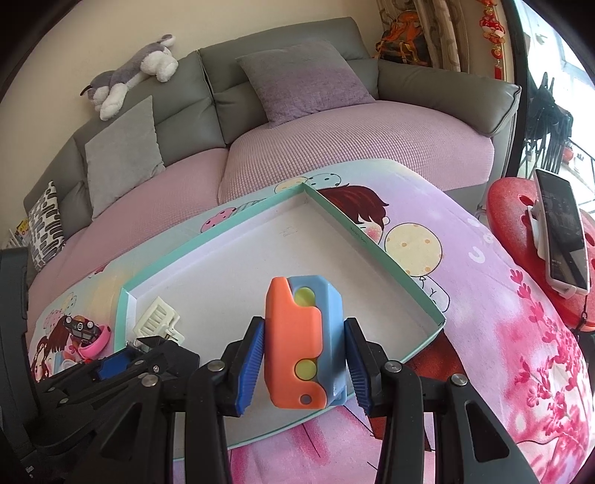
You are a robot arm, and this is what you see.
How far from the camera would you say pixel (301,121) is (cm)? Roughly 61.2 cm from the viewpoint.
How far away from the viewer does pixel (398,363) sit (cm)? That's 7.8 cm.
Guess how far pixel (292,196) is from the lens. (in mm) It's 281 mm away.
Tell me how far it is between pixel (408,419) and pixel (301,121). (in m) They're about 0.743 m apart.
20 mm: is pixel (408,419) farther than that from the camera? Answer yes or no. yes
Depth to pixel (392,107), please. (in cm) It's roughly 58.1 cm from the lens.
